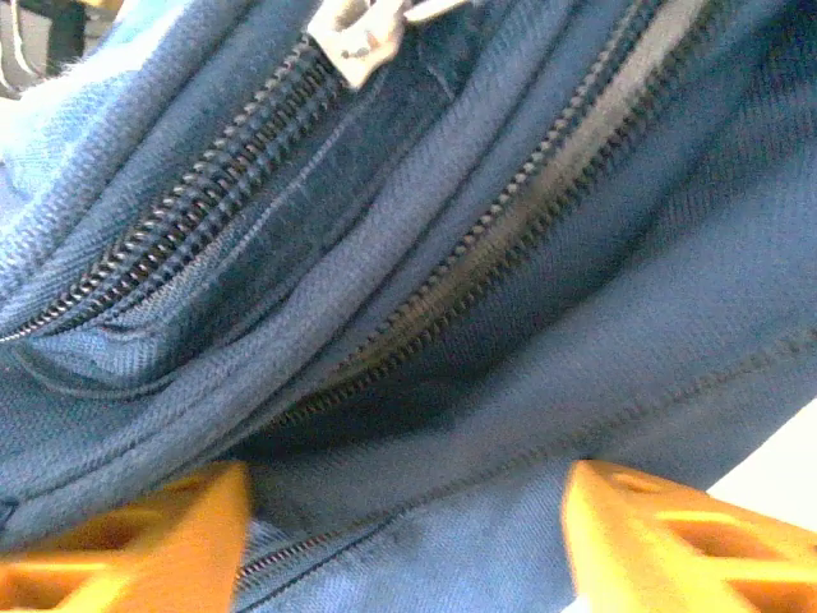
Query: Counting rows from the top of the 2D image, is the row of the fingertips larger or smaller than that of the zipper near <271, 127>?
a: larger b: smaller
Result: a: larger
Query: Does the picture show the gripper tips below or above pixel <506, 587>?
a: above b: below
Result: a: above
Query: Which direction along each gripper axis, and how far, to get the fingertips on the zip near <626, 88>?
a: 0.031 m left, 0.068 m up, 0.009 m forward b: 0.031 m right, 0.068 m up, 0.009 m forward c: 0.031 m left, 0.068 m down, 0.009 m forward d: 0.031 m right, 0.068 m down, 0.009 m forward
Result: b: 0.031 m right, 0.068 m up, 0.009 m forward
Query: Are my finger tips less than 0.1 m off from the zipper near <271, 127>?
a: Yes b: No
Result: a: Yes
